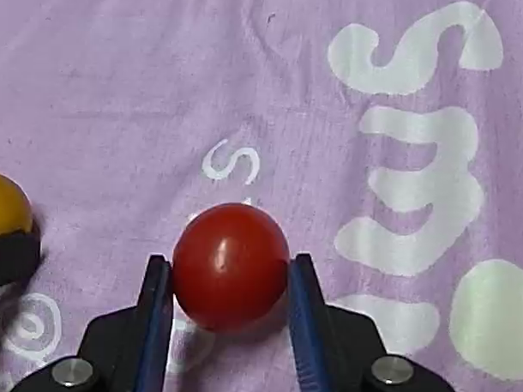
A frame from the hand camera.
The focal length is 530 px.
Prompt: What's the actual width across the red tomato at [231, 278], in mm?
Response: 27 mm

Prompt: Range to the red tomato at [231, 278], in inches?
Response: 4.6 in

